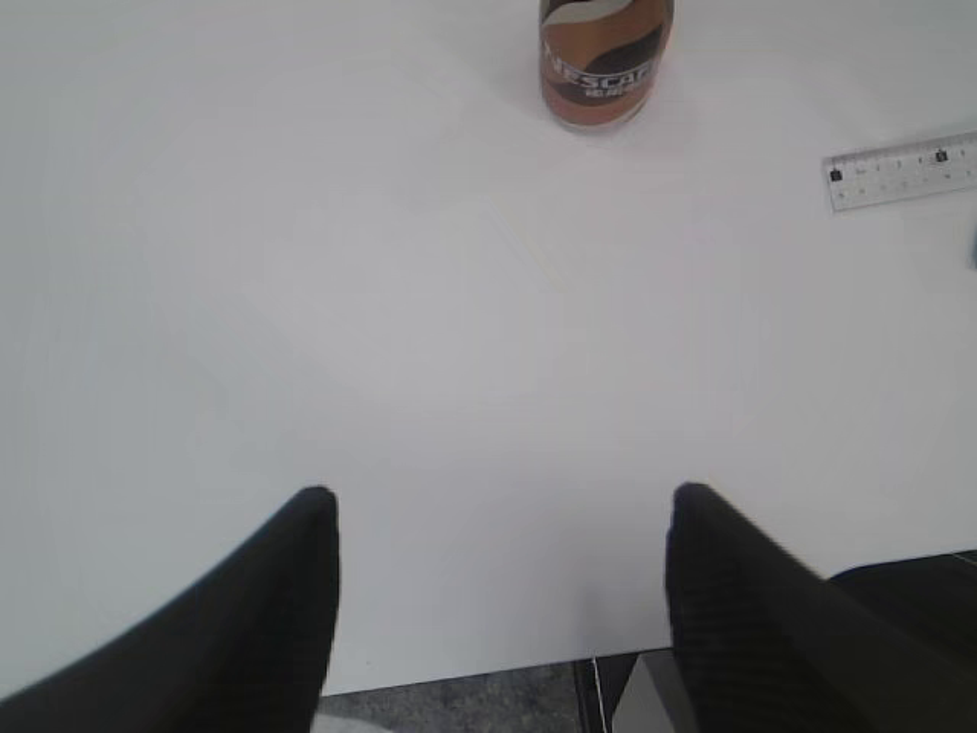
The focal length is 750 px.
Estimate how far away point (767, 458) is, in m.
0.373
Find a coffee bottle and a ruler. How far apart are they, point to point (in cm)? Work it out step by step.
Coffee bottle: at (602, 46), depth ≈ 30.8 cm
Ruler: at (877, 176), depth ≈ 38.1 cm
Gap across the image ≈ 15.4 cm
Depth gap = 38.1 - 30.8 = 7.3 cm
Total distance = √(gap across the image² + depth gap²) = √(15.4² + 7.3²) = 17.0 cm
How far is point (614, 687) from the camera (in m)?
1.009
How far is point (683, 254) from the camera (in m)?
0.385
